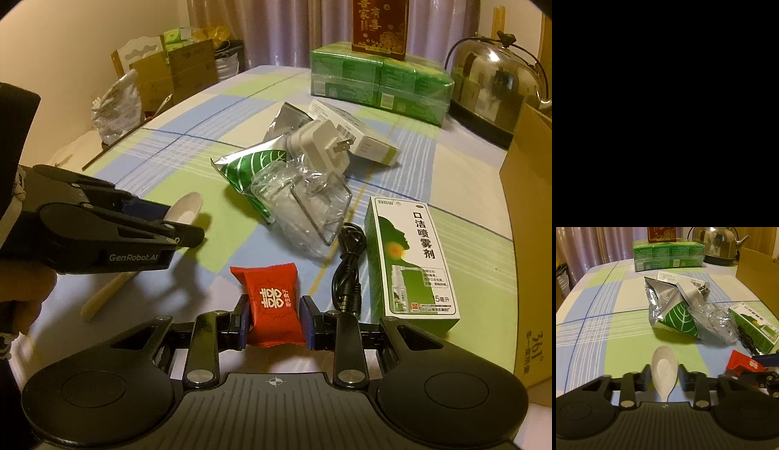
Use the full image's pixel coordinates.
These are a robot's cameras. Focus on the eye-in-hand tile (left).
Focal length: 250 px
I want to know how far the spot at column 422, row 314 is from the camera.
about 135 millimeters
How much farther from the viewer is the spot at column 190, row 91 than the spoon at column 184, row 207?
about 852 millimeters
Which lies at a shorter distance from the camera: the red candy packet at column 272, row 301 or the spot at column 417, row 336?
the spot at column 417, row 336
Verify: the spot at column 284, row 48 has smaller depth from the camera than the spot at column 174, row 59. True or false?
false
